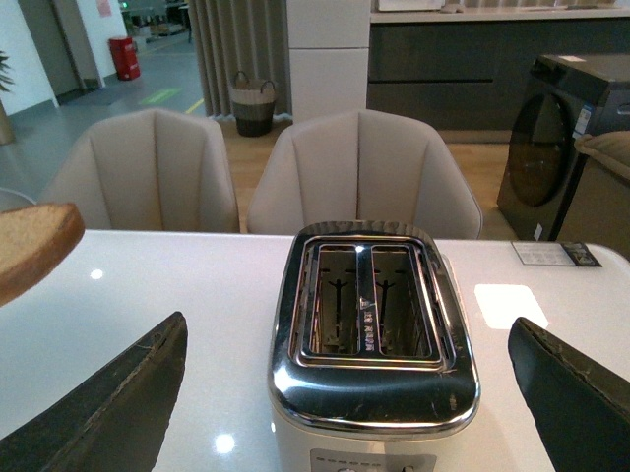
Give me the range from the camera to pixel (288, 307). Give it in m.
0.33m

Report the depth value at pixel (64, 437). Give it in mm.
61mm

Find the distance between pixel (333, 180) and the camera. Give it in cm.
91cm

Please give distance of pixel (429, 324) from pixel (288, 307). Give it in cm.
12cm

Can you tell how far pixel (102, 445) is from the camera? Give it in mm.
67mm

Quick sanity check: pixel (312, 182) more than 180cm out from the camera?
nope

